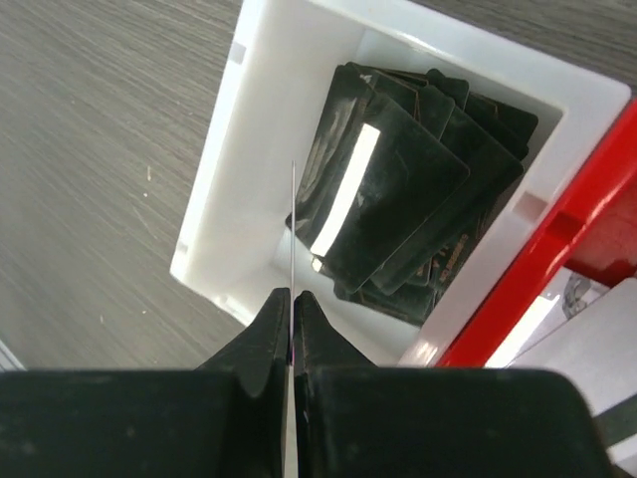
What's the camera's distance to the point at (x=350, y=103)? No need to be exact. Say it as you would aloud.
Twenty centimetres
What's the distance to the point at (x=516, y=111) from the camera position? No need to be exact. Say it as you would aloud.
Eighteen centimetres
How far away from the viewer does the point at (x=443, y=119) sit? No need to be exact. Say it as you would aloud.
Nineteen centimetres
